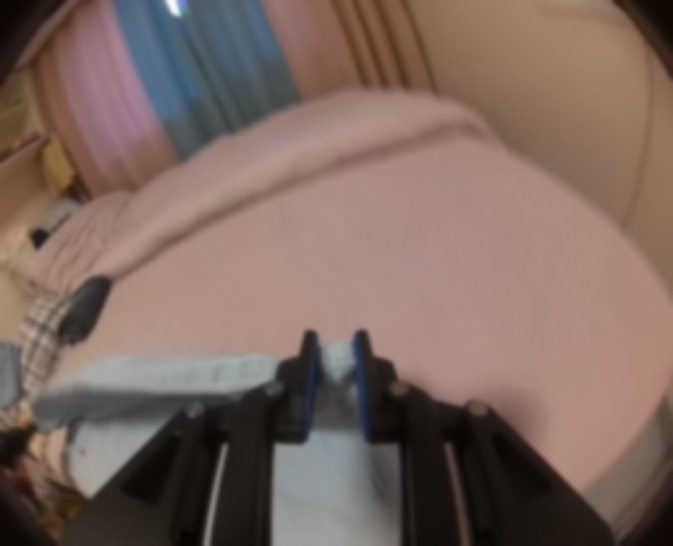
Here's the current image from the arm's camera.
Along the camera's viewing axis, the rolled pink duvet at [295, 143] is 23.2 inches out.
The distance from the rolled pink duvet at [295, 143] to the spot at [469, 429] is 26.4 inches.
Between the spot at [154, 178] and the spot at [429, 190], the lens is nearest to the spot at [429, 190].
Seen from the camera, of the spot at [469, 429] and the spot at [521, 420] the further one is the spot at [521, 420].
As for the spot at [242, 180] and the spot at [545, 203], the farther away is the spot at [242, 180].
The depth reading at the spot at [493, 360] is 7.8 inches.
